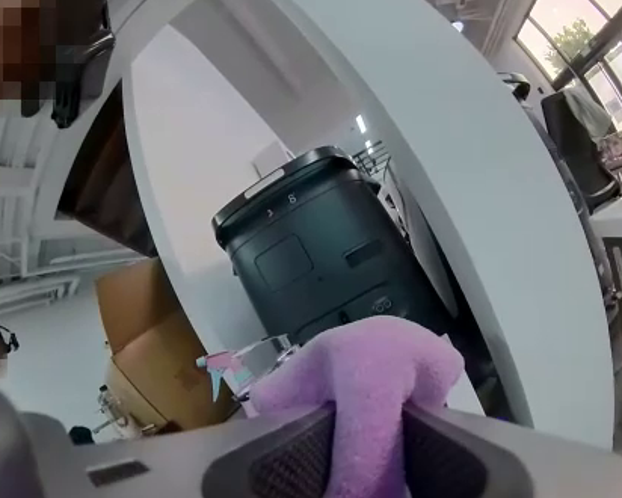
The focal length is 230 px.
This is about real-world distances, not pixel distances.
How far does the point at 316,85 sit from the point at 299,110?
642 millimetres

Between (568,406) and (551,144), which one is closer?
(568,406)

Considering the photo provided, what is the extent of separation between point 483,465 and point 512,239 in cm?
34.0

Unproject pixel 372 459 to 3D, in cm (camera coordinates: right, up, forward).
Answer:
(2.1, -8.9, 6.9)

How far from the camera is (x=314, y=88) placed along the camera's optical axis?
14.917ft

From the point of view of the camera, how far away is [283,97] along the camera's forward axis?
452.4cm

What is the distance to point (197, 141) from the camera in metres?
1.31

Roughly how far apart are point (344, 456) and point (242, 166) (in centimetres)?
182.7

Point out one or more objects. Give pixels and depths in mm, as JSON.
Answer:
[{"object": "cloth", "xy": [358, 494], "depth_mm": 63}]

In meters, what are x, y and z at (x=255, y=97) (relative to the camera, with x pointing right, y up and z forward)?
(-1.189, 3.002, 4.346)

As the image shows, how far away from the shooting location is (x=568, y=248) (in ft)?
0.70

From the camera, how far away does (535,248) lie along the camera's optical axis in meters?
0.24

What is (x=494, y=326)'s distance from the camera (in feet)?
0.97

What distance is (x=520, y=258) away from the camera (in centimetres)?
24.7

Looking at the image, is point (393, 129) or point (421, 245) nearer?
point (393, 129)

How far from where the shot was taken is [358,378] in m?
0.09

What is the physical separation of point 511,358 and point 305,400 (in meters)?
0.38

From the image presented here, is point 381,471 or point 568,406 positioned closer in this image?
point 381,471
